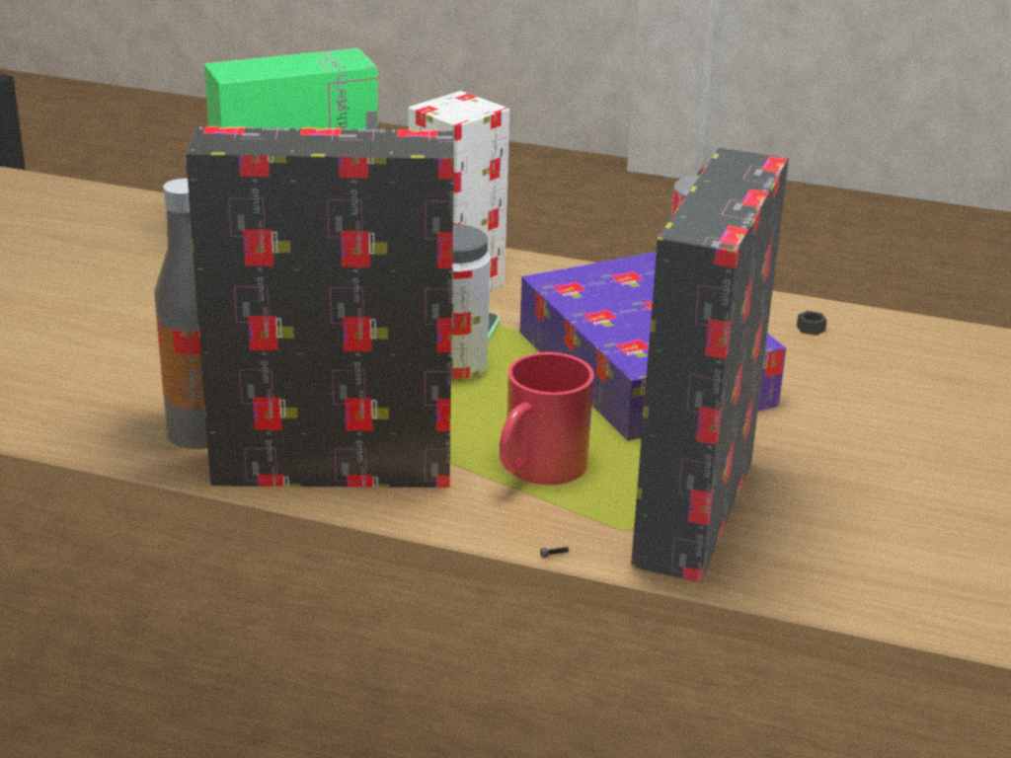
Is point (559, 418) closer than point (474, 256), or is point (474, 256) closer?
point (559, 418)

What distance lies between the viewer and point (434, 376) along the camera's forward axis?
1.281m

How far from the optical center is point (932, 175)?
13.980 feet

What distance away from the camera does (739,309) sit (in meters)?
1.154

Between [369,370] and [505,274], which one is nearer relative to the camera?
[369,370]

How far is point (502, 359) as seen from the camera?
1.529m

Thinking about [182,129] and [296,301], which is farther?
[182,129]

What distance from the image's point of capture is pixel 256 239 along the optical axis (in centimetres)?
121.7

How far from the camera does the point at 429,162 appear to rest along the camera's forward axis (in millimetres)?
1191

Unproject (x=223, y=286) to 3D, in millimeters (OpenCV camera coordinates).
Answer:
(-217, -71, 1236)

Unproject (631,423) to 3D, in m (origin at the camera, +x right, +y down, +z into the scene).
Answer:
(0.110, 0.039, 1.398)

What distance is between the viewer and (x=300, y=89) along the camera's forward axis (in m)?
1.603

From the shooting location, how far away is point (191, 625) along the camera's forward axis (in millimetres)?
2644

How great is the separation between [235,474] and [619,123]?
10.783ft

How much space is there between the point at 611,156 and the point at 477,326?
311.9 centimetres

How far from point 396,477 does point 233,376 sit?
0.160 m

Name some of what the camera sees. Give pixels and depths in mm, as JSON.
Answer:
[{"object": "mug", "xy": [547, 420], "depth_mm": 1311}, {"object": "nut", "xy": [812, 323], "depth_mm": 1585}]

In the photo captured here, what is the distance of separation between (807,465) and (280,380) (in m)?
0.457
